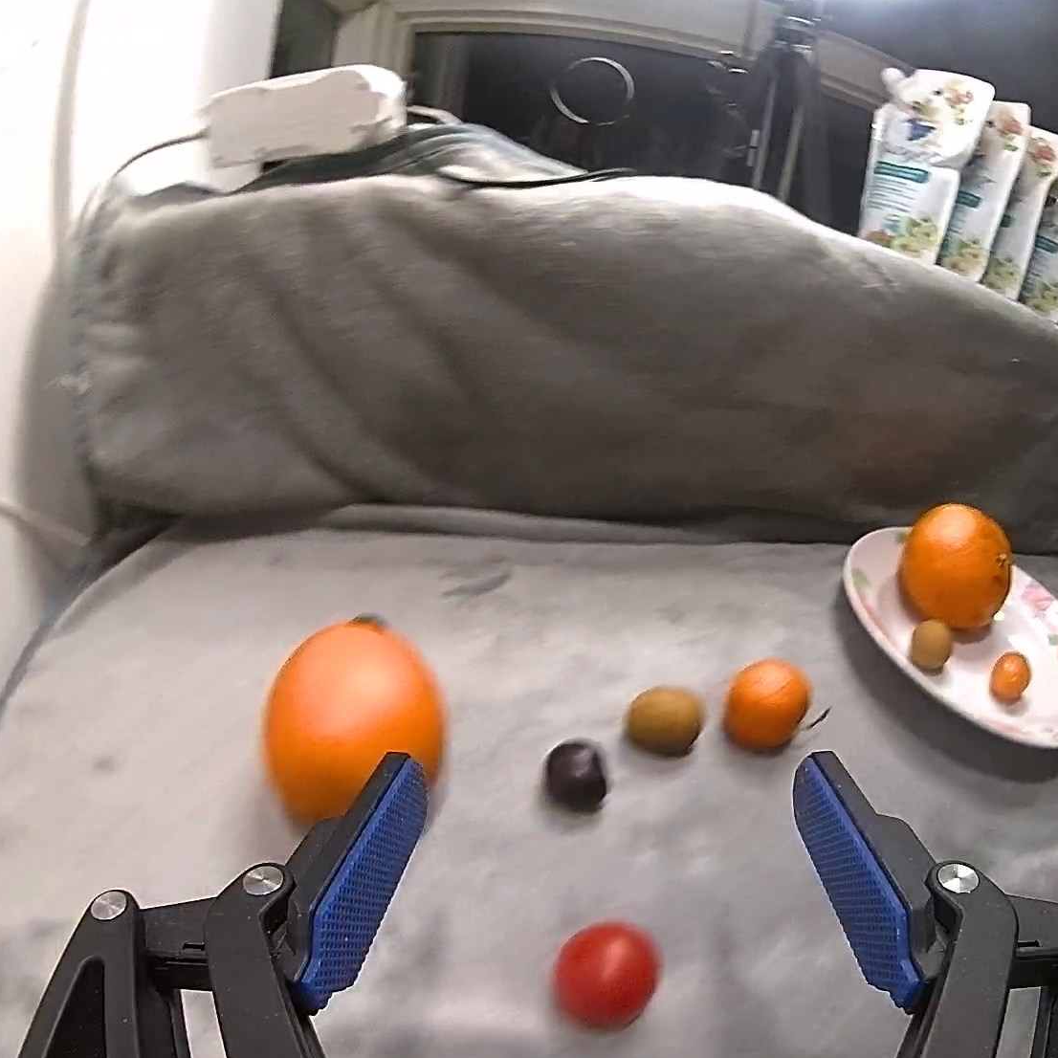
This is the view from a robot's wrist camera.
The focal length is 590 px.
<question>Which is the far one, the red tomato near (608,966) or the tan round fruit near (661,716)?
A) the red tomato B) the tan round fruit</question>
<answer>B</answer>
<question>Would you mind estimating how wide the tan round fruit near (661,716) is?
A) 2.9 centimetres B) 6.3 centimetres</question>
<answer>A</answer>
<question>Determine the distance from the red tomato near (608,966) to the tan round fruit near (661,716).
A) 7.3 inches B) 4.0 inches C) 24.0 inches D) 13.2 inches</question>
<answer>B</answer>
